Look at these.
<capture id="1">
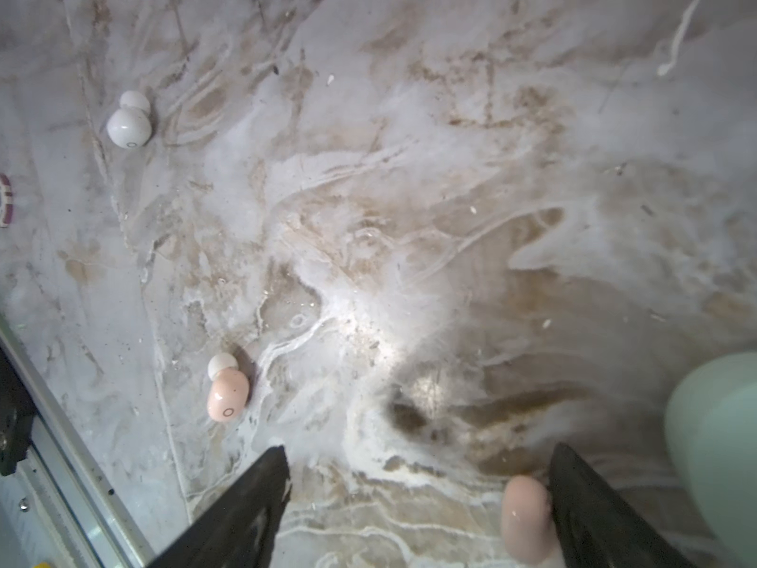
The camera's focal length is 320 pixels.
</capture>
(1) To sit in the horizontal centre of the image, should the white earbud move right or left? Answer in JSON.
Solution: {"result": "right"}
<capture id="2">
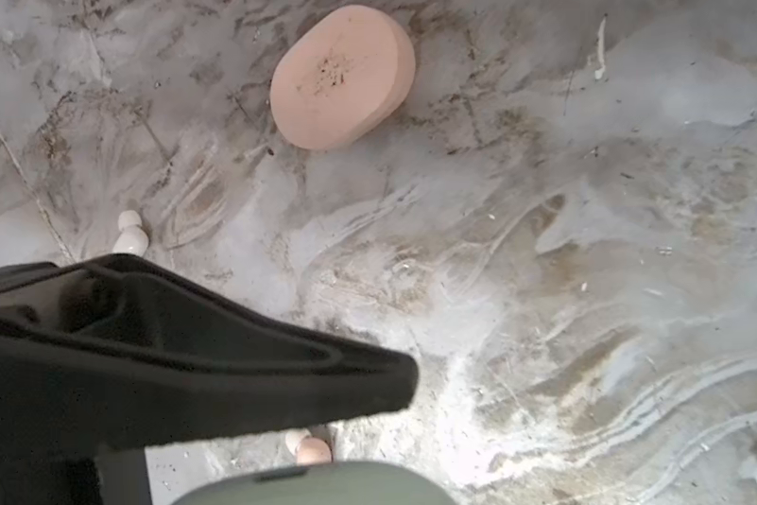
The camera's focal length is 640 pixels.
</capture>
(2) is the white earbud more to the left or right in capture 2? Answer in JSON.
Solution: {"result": "left"}
